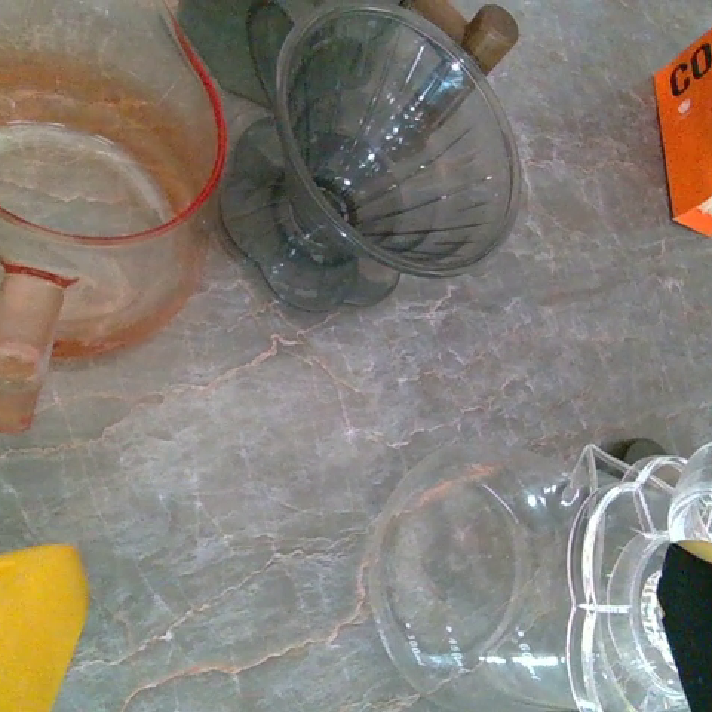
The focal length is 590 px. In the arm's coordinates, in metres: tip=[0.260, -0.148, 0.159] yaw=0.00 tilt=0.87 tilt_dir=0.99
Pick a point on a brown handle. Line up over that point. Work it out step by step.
Brown handle: at (490, 37)
Going straight down, the gripper lands at: (157, 533)
Offset right in the picture ≈ 0.093 m
Offset up in the picture ≈ 0.188 m
Picture right, in the arm's axes = (cos(yaw), sin(yaw)) = (cos(0.00), sin(0.00)) = (1.000, 0.000)
Picture up, in the arm's axes = (-sin(yaw), cos(yaw)) = (0.000, 1.000)
Move = offset right × picture right + offset up × picture up = 0.093 × (1.000, 0.000) + 0.188 × (0.000, 1.000) = (0.093, 0.188) m
New position = tip + move = (0.260, -0.148) + (0.093, 0.188) = (0.353, 0.040) m
Length of the move = √(0.093² + 0.188²) = 0.210 m
Already lined up (within 0.02 m)? 0.210 ≥ 0.02, so no
